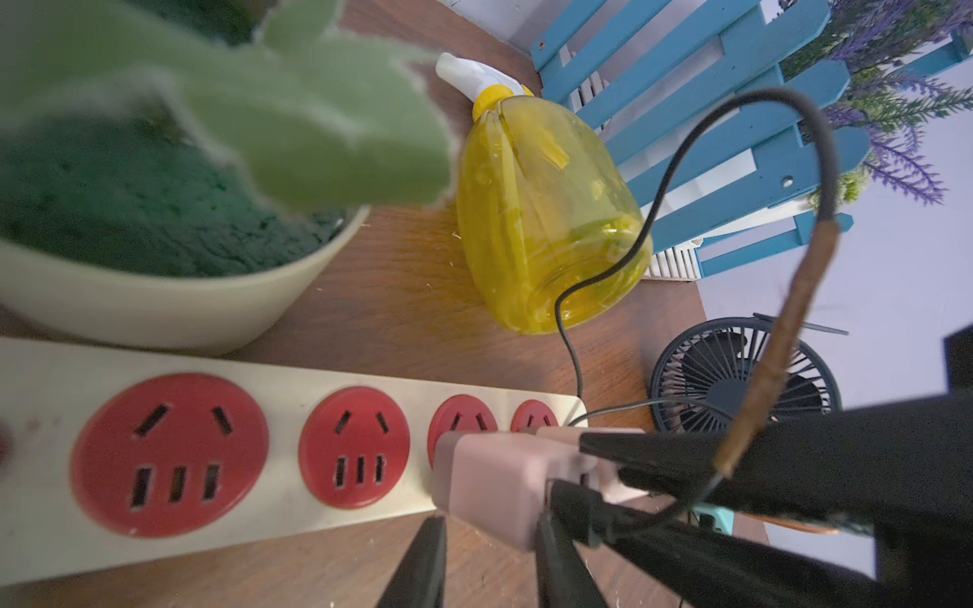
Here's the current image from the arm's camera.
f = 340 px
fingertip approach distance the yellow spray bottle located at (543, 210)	11.3 cm
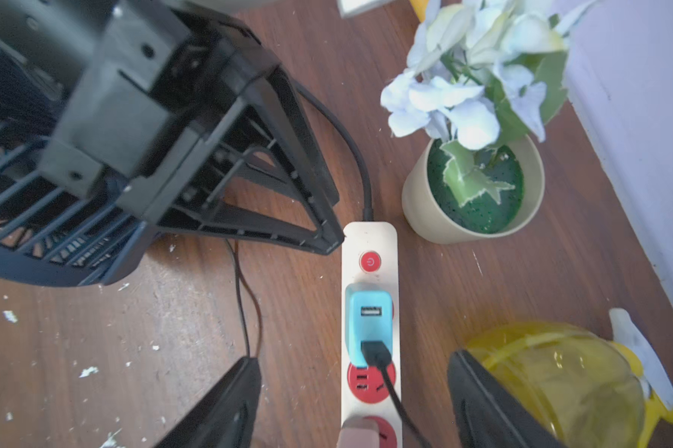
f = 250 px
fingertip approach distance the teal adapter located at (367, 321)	6.3 cm
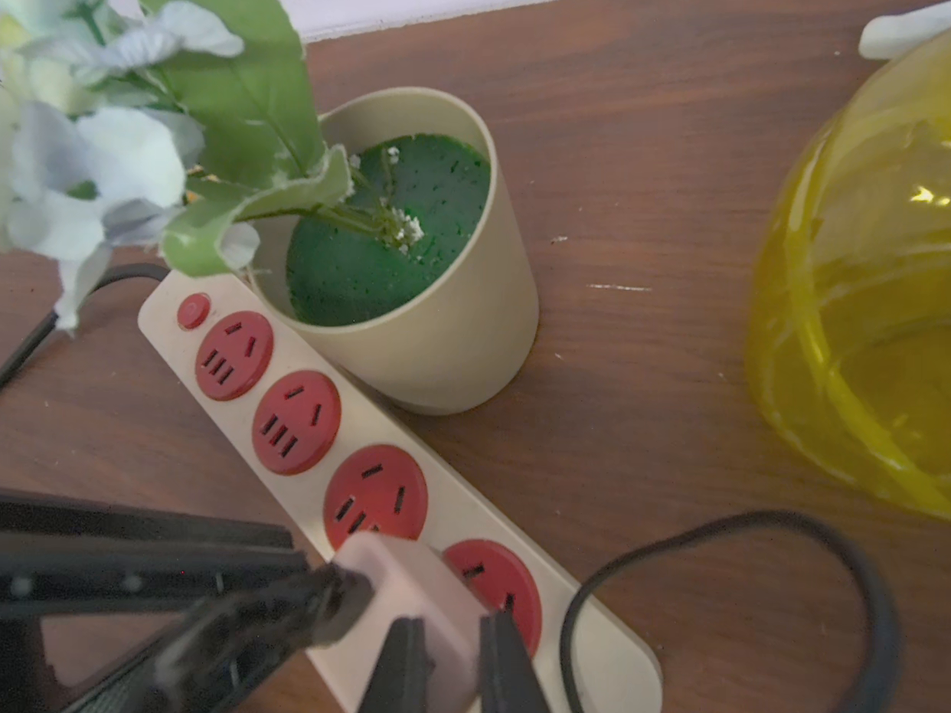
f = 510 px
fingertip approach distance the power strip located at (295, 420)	10.2 cm
